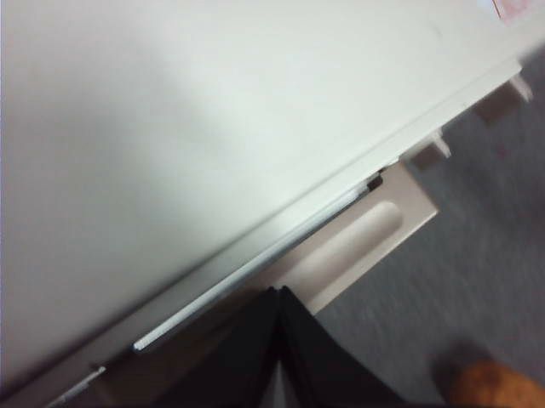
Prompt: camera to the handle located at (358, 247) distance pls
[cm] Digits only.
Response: 13.9

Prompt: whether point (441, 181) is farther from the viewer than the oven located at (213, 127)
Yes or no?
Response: yes

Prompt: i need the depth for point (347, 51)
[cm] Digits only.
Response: 14.8

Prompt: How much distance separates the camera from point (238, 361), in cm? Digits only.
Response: 8.0

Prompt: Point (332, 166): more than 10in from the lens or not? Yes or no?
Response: no

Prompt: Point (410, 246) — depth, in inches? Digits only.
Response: 14.3

